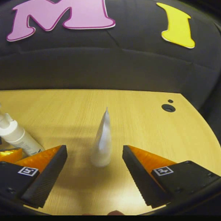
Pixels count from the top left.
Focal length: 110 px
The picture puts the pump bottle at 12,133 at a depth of 11 cm.
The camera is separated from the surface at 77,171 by 17 cm.
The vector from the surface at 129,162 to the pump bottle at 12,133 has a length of 18 cm.
